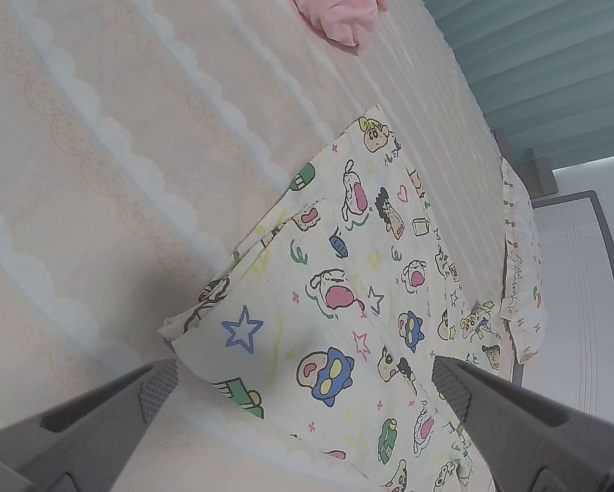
The estimated depth of the surface at (476, 405) from the camera is 7 centimeters.
A string stretched from the surface at (316, 280) to the surface at (161, 69) would measure 18 centimeters.
distance from the surface at (524, 173) to the surface at (221, 308) is roughly 189 centimeters
The range from the camera to the surface at (524, 173) is 136 centimeters.
The z-distance from the camera to the surface at (316, 280) is 20 centimeters.
